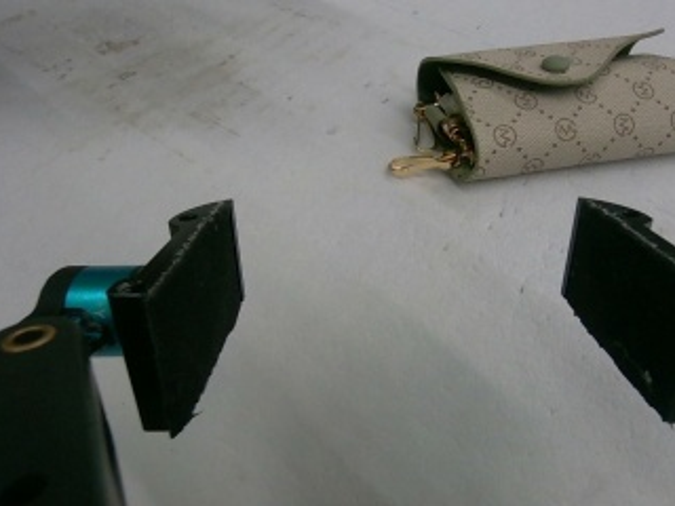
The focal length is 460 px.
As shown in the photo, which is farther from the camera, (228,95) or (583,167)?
(228,95)

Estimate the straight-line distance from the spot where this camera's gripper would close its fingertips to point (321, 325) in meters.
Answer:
0.038

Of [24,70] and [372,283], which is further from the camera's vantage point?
[24,70]

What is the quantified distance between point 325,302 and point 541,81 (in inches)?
4.40

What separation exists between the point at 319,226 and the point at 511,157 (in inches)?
2.93

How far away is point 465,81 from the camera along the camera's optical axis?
0.175m

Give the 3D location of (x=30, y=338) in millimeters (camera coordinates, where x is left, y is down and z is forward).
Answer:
(46, 13, 71)

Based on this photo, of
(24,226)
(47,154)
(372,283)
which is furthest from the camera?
(47,154)

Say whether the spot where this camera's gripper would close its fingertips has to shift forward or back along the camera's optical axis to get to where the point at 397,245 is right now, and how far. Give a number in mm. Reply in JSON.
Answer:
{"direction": "forward", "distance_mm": 46}

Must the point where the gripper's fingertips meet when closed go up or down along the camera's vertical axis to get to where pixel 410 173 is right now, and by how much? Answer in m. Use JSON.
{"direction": "up", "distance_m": 0.039}

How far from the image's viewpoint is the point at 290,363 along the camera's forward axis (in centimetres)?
13.4

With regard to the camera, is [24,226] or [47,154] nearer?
[24,226]

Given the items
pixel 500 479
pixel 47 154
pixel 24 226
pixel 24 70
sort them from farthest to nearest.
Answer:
pixel 24 70 → pixel 47 154 → pixel 24 226 → pixel 500 479

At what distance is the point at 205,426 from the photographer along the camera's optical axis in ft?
0.409

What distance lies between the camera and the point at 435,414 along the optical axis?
123 millimetres

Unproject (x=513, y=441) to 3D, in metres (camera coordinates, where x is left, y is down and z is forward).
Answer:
(-0.046, 0.050, 0.117)

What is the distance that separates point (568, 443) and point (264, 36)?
0.231 m

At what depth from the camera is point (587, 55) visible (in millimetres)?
173

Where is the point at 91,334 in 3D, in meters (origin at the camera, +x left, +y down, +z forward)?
(0.041, 0.014, 0.080)

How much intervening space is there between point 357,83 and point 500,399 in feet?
0.508

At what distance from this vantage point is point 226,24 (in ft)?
0.834

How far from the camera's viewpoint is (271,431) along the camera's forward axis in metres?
0.123

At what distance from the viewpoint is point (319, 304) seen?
14.5cm

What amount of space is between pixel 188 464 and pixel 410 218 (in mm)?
104

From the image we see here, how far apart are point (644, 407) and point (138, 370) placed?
12.5cm

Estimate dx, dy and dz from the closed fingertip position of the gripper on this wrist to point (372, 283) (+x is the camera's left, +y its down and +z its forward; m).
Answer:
(0.004, 0.001, 0.037)

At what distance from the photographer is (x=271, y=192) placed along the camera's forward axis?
0.573 feet
